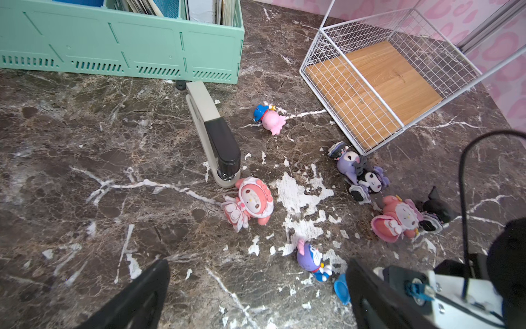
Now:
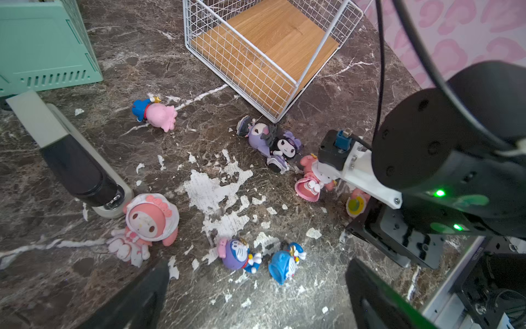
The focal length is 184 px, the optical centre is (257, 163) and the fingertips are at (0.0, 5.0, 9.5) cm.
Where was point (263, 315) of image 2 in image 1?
[319, 325]
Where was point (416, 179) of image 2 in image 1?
out of view
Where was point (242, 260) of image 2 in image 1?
[316, 265]
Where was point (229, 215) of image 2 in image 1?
[306, 222]
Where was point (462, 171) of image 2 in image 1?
out of view
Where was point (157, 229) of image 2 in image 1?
[260, 208]
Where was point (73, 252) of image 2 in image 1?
[194, 201]
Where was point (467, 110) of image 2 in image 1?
out of view
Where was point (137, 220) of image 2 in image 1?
[249, 195]
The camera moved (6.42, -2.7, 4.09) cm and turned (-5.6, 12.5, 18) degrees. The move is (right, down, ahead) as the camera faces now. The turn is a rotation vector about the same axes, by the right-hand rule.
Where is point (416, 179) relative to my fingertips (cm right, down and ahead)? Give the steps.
Match in image 1: out of view, so can't triangulate
Estimated depth ≈ 9.9 cm
Right of the camera = (x − centre x) × depth ÷ focal length = (416 − 257) × 9.9 ÷ 184 = 8.6 cm
Down from the camera = (y − centre y) × depth ÷ focal length = (179 − 163) × 9.9 ÷ 184 = 0.9 cm
From the fingertips = (right, down, depth) − fingertips = (8.6, 0.9, 9.9) − (0.0, 5.0, 9.5) = (8.6, -4.1, 0.4) cm
If I closed now, would that point be between the fingertips? no
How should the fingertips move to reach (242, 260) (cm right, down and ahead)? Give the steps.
Match in image 1: (316, 265)
Lens distortion: small
With the camera's turn undone = (316, 265) rotated by (5.6, -12.5, -18) degrees = (296, 223)
Parallax in x = 296 − 242 = 54 px
Pixels from centre = 296 − 257 = 39 px
Depth = (focal length × move right − pixels from centre × move ahead) ÷ parallax = (184 × 6.42 − 39 × 4.09) ÷ 54 = (1181.28 − 159.51) ÷ 54 = 1021.77 ÷ 54 = 18.9 cm
Right of the camera ≈ -1.5 cm
Down from the camera ≈ 9.3 cm
From the fingertips = (right, down, depth) − fingertips = (-1.5, 9.3, 18.9) − (0.0, 5.0, 9.5) = (-1.5, 4.3, 9.4) cm
If I closed now, would that point be between the fingertips? no
